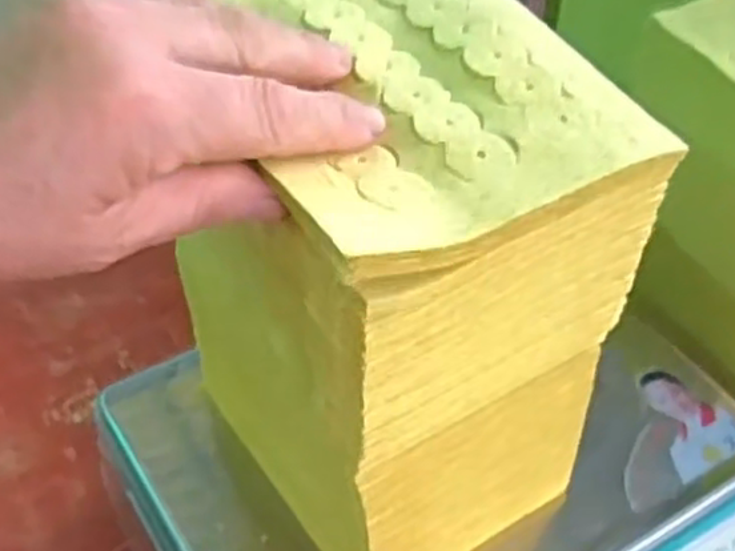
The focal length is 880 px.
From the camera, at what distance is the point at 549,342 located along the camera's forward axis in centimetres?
32.6

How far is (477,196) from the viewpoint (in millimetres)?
261

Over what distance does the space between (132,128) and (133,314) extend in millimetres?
450

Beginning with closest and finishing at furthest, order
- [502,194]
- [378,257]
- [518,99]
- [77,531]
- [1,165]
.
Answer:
[1,165] → [378,257] → [502,194] → [518,99] → [77,531]

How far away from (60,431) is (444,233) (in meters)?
0.414

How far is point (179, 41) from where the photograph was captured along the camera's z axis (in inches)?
9.50

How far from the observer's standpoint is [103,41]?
22.0 cm

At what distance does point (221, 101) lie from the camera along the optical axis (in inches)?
9.30

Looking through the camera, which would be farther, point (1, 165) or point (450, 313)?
point (450, 313)

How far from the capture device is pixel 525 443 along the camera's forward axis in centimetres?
38.0

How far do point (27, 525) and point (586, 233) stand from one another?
40.2 centimetres

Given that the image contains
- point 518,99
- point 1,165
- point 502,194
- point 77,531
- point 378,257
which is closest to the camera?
point 1,165

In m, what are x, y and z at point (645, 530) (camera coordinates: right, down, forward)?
(0.138, 0.127, 0.426)

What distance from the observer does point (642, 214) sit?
29.5 centimetres

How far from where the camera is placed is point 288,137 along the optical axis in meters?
0.252

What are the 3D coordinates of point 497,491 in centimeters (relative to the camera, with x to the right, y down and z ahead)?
(5.9, 9.8, 39.0)

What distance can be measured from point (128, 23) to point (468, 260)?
0.110 m

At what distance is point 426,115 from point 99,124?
0.366 ft

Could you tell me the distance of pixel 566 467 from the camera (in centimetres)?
42.0

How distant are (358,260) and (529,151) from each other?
0.244 ft

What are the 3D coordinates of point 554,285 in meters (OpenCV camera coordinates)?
(0.062, 0.004, 0.295)

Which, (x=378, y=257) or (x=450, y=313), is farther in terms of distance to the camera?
(x=450, y=313)

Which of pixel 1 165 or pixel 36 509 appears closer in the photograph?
pixel 1 165
